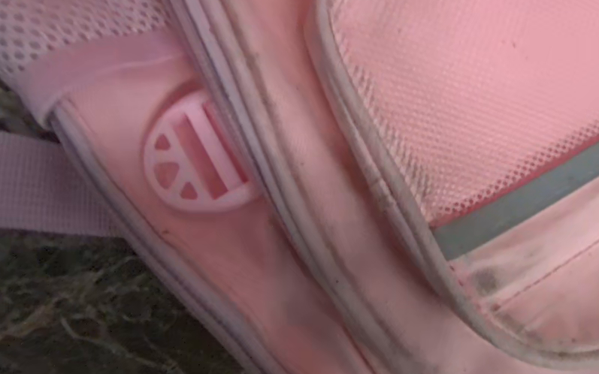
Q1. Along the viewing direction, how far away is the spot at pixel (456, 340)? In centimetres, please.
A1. The camera is 13.5 centimetres from the spot at pixel (456, 340).

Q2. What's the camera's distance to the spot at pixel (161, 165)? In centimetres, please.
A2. Somewhere near 13.9 centimetres.

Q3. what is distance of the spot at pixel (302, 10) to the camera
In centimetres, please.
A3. Close to 14.7 centimetres.

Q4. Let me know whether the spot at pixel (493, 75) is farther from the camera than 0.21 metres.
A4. No

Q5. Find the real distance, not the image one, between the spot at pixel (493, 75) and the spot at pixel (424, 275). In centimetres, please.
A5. Roughly 6.2 centimetres.

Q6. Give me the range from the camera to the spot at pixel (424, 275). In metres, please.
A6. 0.135 metres, roughly.

